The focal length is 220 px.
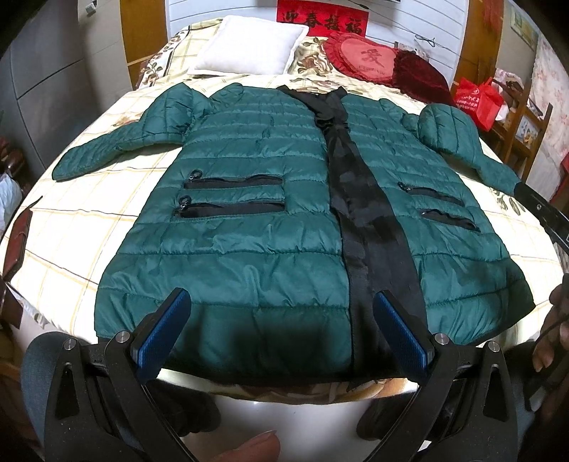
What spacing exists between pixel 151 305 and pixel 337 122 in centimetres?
35.5

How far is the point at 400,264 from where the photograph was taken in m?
0.161

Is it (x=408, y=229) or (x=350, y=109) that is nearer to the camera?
(x=408, y=229)

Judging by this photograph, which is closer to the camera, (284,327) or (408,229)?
(284,327)

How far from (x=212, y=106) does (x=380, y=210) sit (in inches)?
12.84

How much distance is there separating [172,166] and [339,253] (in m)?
0.220

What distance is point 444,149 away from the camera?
30.3 centimetres

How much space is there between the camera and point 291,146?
0.267m

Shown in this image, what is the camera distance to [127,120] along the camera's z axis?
16.83 inches

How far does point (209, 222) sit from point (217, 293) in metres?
0.070

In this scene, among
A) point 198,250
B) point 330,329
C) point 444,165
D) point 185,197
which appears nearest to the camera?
point 330,329

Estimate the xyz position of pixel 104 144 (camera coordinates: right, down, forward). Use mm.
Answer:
(-351, -177, 304)

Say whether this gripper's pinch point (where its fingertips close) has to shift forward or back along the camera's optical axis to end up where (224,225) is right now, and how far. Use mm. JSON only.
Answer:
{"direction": "forward", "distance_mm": 49}

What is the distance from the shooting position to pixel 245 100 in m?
0.374

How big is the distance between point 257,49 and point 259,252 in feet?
2.813

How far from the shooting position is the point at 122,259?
6.00 inches

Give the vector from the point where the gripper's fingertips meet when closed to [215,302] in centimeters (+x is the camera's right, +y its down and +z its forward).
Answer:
(-4.3, 1.1, 0.5)

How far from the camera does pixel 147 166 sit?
0.939 ft

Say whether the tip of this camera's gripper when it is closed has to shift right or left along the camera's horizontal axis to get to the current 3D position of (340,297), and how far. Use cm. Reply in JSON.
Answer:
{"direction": "right", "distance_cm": 3.9}

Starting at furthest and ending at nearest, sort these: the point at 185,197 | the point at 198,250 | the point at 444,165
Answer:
the point at 444,165 → the point at 185,197 → the point at 198,250

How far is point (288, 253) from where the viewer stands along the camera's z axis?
16.0 centimetres

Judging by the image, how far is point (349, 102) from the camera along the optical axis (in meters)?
0.406

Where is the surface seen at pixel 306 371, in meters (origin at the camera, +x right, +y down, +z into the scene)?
(0.015, 0.085, 0.116)

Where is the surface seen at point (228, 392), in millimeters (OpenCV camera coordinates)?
(-40, 119, 130)

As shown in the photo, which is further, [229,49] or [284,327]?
[229,49]

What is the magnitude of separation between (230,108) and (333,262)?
339 mm

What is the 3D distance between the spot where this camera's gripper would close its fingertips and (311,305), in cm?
2.3
